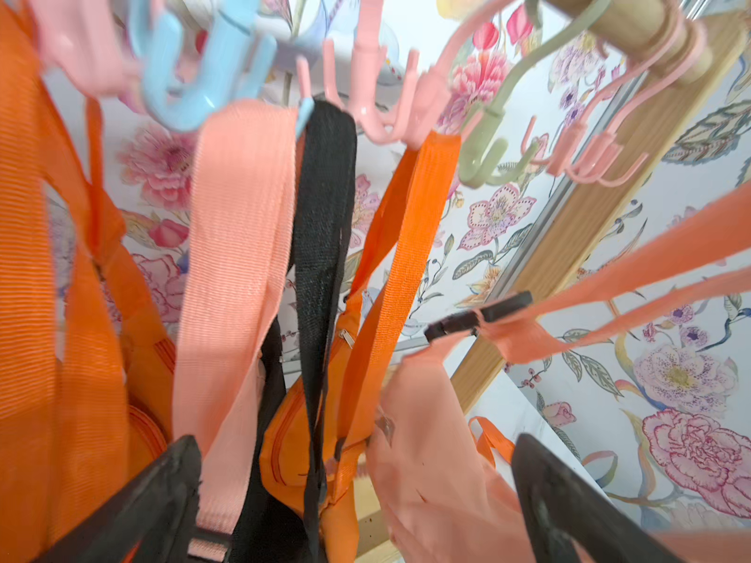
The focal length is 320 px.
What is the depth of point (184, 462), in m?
0.087
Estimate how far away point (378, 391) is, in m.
0.224
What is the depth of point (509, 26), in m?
0.421
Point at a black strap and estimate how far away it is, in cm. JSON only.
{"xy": [326, 190], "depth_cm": 14.6}
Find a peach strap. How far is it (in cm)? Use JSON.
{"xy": [241, 204], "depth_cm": 12.8}
